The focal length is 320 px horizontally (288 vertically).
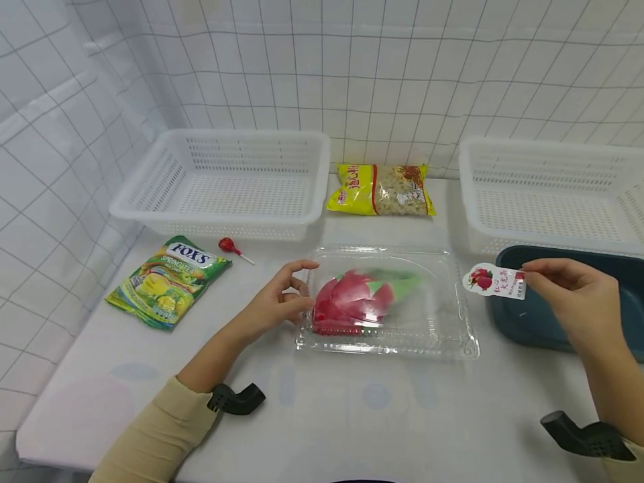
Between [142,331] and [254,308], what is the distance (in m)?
0.206

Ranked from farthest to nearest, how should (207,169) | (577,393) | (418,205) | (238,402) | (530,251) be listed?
1. (207,169)
2. (418,205)
3. (530,251)
4. (577,393)
5. (238,402)

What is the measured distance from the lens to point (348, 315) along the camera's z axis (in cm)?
41.4

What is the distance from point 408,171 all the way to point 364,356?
15.70 inches

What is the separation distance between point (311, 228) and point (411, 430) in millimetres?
373

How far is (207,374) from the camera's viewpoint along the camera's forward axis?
1.225 feet

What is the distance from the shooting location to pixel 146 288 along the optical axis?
1.642 feet

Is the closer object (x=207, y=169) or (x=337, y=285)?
(x=337, y=285)

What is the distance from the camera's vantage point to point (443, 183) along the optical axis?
0.675 m

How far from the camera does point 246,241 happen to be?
22.87 inches

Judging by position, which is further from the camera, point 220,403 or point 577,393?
point 577,393

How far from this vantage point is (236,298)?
0.522 m

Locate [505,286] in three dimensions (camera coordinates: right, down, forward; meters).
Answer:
(0.228, 0.062, 0.398)

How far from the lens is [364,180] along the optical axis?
614mm

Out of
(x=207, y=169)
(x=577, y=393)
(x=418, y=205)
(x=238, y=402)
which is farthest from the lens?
(x=207, y=169)

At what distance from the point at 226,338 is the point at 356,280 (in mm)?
183

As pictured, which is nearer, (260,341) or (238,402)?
(238,402)

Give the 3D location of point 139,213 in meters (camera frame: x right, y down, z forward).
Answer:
(-0.323, -0.055, 0.568)

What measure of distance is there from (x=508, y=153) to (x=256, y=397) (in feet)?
2.073

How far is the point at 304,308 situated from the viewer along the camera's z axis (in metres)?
0.395

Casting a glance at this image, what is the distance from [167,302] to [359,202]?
1.230 ft

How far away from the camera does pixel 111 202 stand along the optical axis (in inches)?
20.36

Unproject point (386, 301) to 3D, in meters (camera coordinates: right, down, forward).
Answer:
(0.088, 0.090, 0.437)
